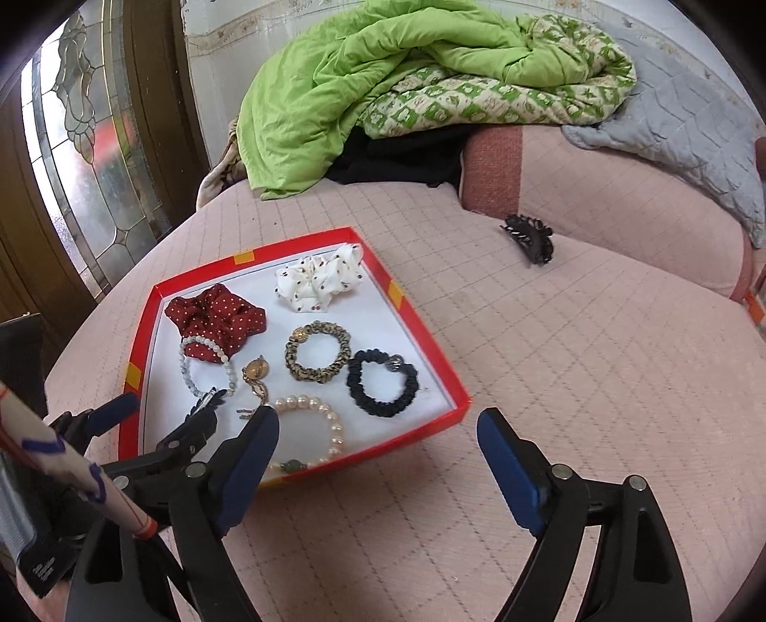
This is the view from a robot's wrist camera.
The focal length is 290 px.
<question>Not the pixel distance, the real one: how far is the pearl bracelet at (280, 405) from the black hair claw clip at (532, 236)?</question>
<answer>351mm</answer>
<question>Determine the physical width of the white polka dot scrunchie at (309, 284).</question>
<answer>80mm</answer>
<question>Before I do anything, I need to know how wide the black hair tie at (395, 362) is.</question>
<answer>53mm</answer>
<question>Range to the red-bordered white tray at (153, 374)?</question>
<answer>230mm</answer>
